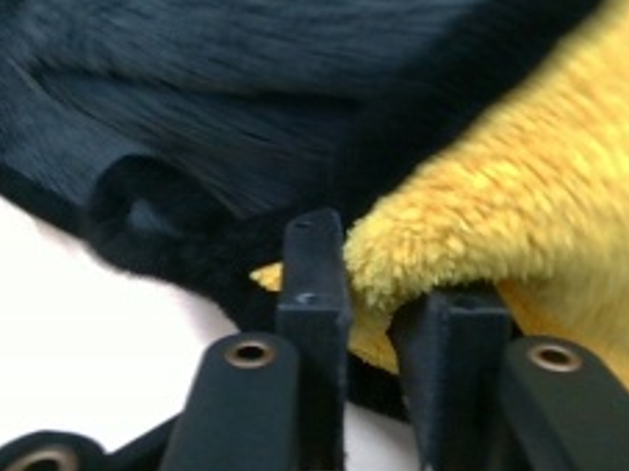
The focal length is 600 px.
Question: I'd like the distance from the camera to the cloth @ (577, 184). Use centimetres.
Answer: Maybe 8.6cm.

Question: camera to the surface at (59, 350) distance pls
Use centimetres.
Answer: 15.6cm, roughly.

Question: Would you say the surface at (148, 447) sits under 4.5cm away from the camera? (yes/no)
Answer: no

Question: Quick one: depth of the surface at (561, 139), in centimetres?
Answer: It's 8.9cm away.

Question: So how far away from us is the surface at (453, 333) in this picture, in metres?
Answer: Roughly 0.073m from the viewpoint.

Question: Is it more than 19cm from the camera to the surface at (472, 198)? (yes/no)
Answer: no

